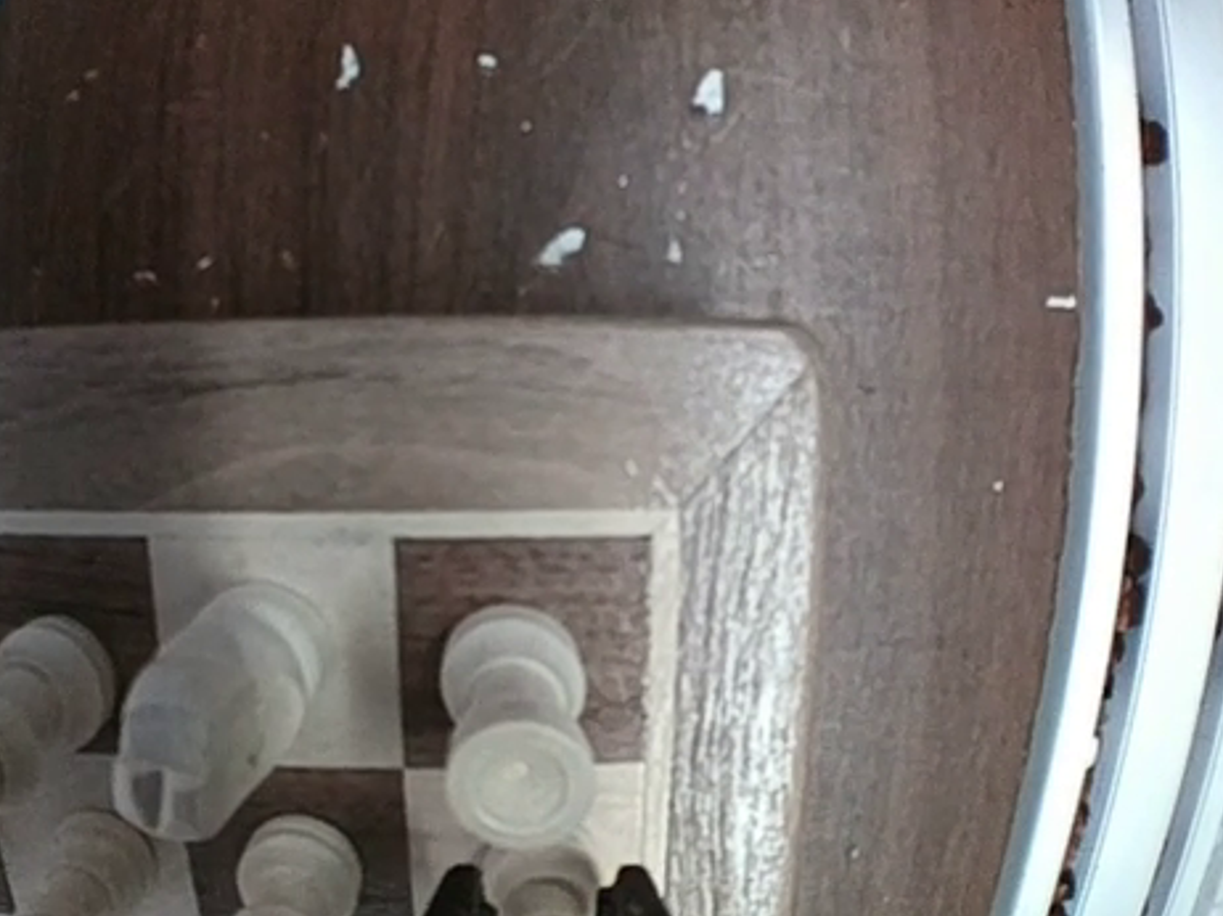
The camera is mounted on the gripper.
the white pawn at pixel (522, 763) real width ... 0.4 inches
